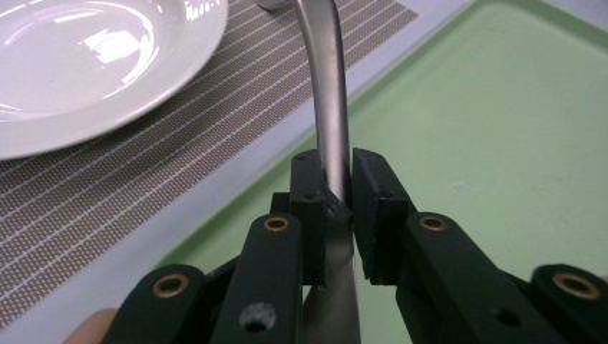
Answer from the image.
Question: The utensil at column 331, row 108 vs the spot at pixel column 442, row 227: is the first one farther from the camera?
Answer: Yes

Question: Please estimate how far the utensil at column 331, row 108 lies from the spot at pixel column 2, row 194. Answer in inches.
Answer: Taking depth into account, the utensil at column 331, row 108 and the spot at pixel column 2, row 194 are 7.2 inches apart.

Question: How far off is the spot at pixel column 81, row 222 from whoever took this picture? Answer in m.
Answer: The spot at pixel column 81, row 222 appears at a camera distance of 0.159 meters.

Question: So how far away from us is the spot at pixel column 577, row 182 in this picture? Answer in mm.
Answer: From the viewpoint of this photo, the spot at pixel column 577, row 182 is 189 millimeters away.

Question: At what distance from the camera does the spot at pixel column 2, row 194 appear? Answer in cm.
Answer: In camera coordinates, the spot at pixel column 2, row 194 has a depth of 16.3 centimeters.

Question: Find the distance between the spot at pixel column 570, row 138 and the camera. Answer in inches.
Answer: The estimated depth of the spot at pixel column 570, row 138 from the camera is 8.1 inches.

